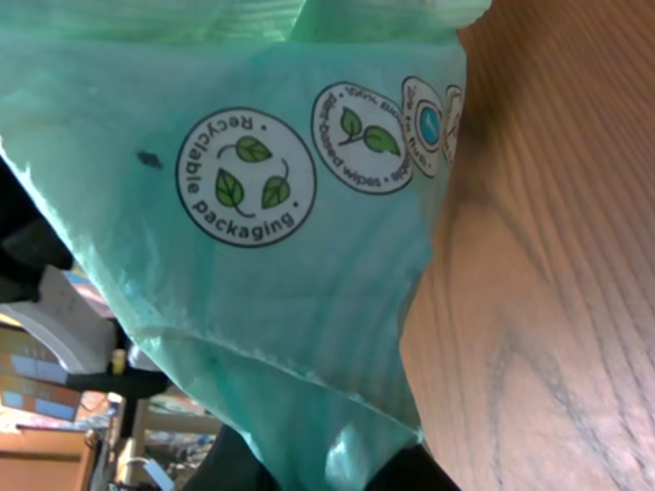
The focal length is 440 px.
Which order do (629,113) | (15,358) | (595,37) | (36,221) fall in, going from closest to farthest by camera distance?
(629,113) < (595,37) < (36,221) < (15,358)

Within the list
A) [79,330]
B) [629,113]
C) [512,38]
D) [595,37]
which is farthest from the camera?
[79,330]

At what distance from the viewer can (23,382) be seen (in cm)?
192.4

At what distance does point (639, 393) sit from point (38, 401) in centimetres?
259.1

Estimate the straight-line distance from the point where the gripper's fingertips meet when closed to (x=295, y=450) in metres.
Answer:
0.033

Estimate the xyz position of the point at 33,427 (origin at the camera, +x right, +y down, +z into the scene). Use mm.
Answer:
(-2040, 1265, 2924)

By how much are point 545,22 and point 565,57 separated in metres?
0.038

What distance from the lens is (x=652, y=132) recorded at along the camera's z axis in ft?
0.684

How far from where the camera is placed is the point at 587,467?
20.0 centimetres

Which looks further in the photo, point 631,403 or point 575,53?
point 575,53

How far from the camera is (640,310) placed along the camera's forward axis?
196mm

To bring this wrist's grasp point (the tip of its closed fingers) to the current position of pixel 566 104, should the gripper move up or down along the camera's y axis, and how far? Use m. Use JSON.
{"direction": "up", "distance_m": 0.113}

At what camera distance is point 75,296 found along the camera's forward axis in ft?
1.558

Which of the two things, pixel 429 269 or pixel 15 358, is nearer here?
pixel 429 269

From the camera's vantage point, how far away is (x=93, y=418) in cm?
238.1

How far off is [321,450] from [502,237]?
9.25 inches

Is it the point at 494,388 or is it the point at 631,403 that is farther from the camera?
the point at 494,388

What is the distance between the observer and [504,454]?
23.7 centimetres

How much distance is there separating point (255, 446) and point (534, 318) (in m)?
0.215

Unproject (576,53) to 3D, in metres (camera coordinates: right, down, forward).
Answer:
(0.138, -0.107, 0.254)

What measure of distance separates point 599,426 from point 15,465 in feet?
14.055

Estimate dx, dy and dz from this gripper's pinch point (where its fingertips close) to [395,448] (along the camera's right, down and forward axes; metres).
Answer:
(0.016, -0.006, -0.033)

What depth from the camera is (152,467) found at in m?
1.251

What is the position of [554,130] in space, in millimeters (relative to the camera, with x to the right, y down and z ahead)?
(127, -65, 256)

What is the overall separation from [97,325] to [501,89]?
49.1 centimetres

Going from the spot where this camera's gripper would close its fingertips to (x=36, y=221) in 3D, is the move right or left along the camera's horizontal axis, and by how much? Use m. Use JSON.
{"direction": "left", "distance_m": 0.231}

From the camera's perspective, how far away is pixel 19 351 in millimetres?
1520
